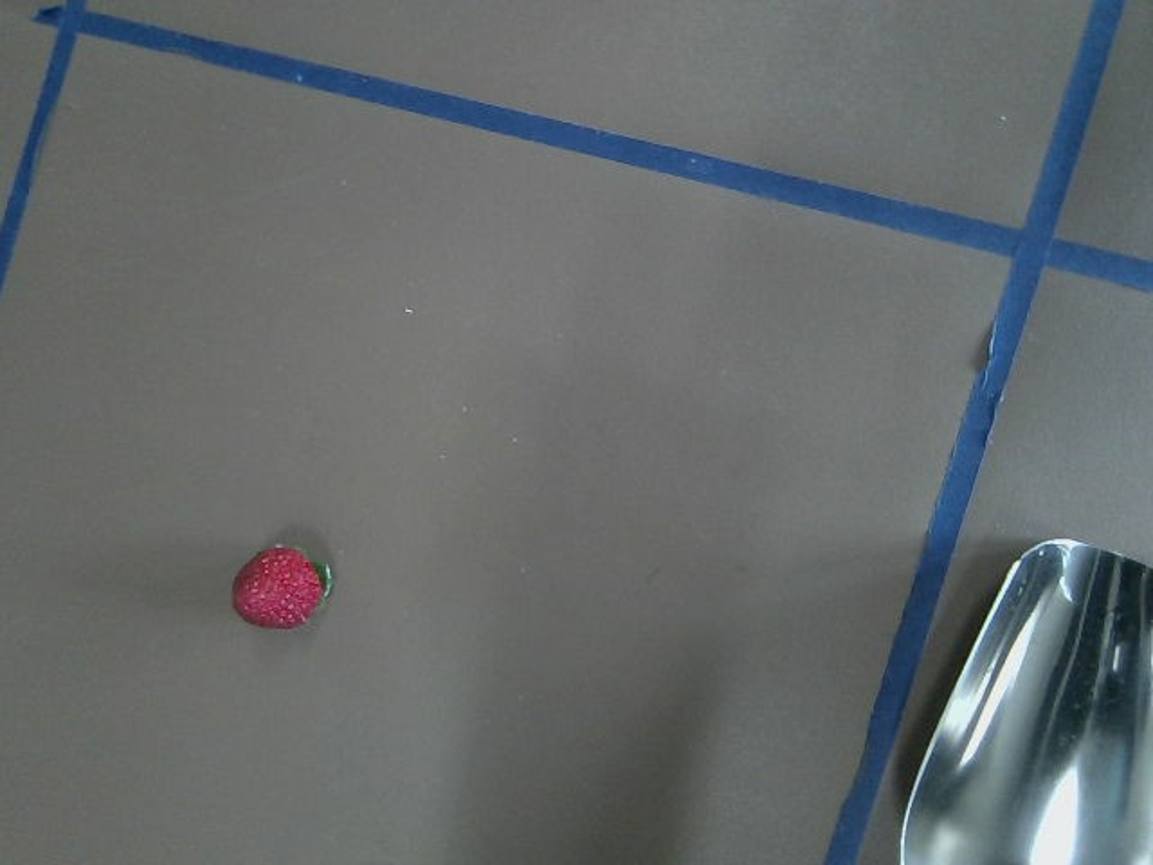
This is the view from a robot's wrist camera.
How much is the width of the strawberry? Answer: ~31 mm
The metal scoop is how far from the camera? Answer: ~268 mm
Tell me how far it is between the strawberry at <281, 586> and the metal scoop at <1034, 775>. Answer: ~266 mm
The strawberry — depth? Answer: ~309 mm
